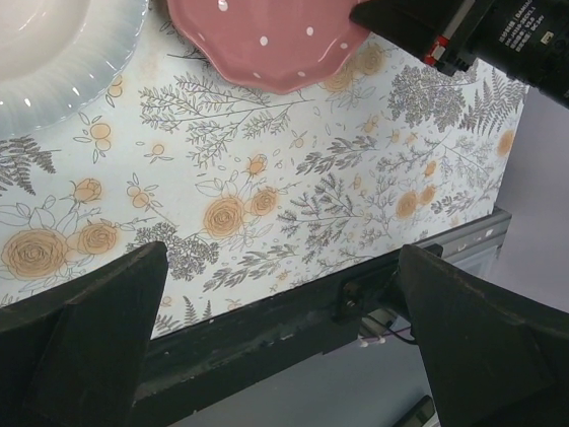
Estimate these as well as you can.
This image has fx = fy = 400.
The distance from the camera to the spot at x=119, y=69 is 0.23 meters.
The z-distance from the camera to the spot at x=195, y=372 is 0.42 meters.
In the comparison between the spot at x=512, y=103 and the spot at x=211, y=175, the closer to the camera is the spot at x=211, y=175.
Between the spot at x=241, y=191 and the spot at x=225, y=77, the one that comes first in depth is the spot at x=225, y=77.
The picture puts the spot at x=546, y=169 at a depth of 0.62 meters.
